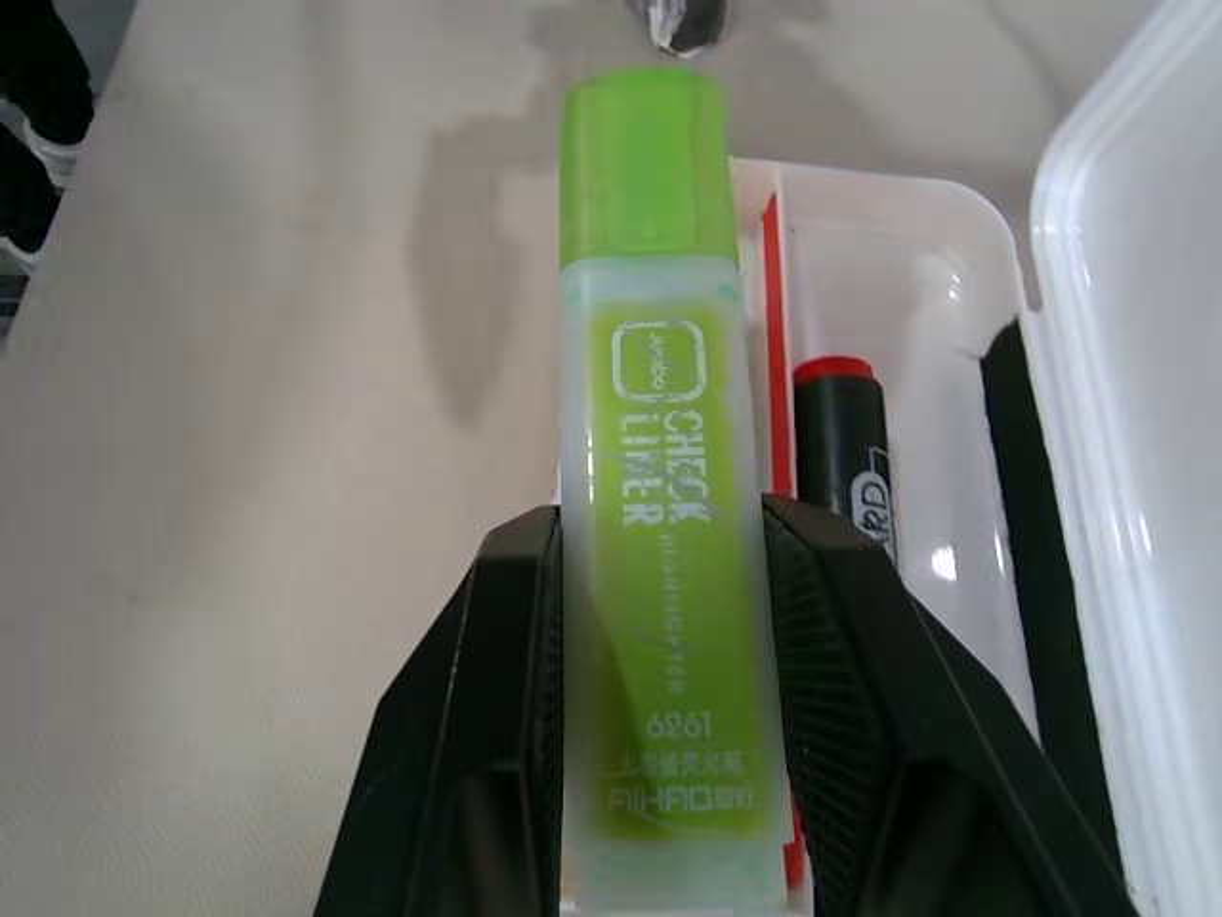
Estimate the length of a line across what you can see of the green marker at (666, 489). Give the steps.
True span ≈ 2.3 cm
Edge pixels: (562, 491), (757, 489)
Apparent span = √((757 − 562)² + (491 − 489)²) = 195 px
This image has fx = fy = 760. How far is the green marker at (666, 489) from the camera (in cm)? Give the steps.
Distance = focal length × true span ÷ apparent span = 760 × 2.3 ÷ 195 = 9.0 cm
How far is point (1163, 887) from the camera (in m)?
0.103
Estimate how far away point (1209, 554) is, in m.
0.103
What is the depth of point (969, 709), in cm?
6.1
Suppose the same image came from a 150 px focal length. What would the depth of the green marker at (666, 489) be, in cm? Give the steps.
Distance = focal length × true span ÷ apparent span = 150 × 2.3 ÷ 195 = 1.8 cm
